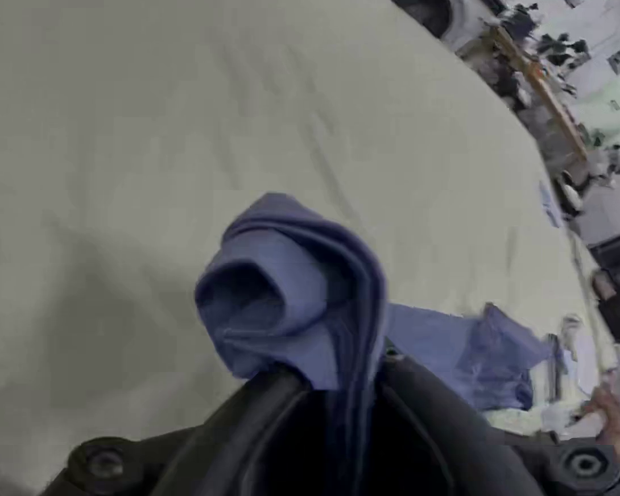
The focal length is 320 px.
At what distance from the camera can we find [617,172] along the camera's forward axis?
2.698m

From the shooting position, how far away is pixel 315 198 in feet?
1.164

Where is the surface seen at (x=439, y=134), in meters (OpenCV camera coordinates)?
(0.267, -0.229, 0.600)

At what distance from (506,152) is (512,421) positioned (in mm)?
791

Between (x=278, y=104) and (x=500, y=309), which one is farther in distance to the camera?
(x=500, y=309)

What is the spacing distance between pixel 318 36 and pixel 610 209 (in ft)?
17.230

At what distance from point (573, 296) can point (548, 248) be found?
0.736 ft

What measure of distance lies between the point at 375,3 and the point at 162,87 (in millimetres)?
747

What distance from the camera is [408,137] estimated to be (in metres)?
0.516

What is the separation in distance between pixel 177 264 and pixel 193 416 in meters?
0.121

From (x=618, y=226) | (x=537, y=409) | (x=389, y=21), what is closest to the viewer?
(x=537, y=409)

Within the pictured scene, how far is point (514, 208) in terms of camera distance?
0.732 meters

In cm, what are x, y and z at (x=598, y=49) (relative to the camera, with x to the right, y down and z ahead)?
(584.1, -375.1, 385.0)

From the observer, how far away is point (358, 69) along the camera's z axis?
1.632ft

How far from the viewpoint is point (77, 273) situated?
0.202m

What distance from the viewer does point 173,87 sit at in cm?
28.0

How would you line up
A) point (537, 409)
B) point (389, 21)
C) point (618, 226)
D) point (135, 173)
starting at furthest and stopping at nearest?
1. point (618, 226)
2. point (389, 21)
3. point (537, 409)
4. point (135, 173)

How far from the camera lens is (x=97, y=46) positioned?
23.3 cm

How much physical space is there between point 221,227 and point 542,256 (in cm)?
87.7

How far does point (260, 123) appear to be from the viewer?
336 millimetres

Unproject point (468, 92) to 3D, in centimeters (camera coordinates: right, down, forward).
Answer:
(50.6, -48.5, 86.2)

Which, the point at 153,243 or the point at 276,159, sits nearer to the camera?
the point at 153,243

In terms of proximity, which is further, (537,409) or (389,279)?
(537,409)
